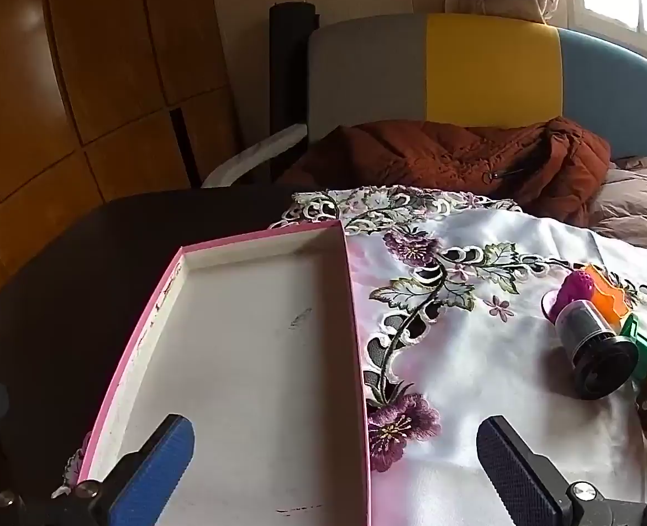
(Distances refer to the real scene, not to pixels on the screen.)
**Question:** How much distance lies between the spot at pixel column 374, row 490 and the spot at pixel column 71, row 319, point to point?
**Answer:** About 419 mm

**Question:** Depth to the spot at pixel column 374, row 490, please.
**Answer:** About 159 mm

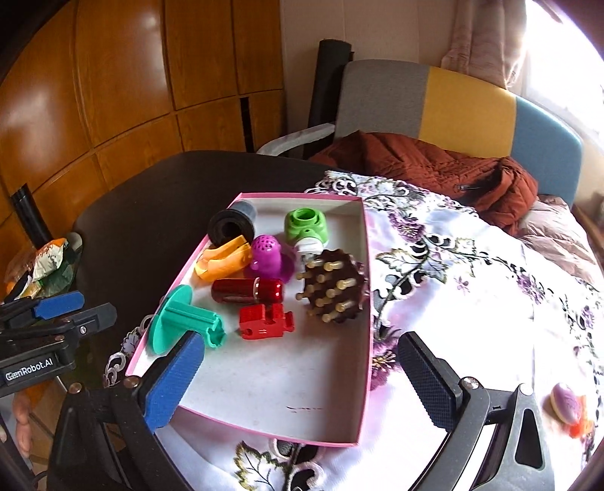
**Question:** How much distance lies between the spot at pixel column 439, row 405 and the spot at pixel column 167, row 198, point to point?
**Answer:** About 548 mm

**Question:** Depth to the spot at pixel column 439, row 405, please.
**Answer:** About 63 mm

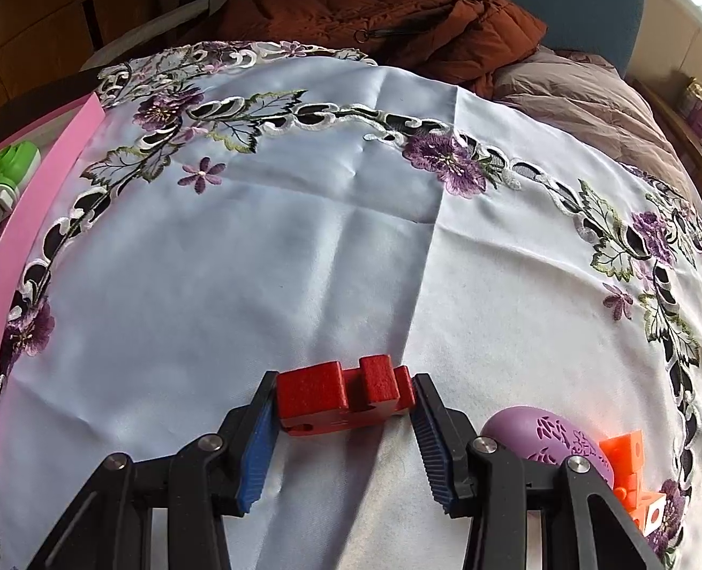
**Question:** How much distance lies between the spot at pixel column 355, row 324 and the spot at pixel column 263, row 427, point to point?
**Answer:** About 63 mm

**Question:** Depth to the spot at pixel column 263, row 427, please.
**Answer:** About 88 mm

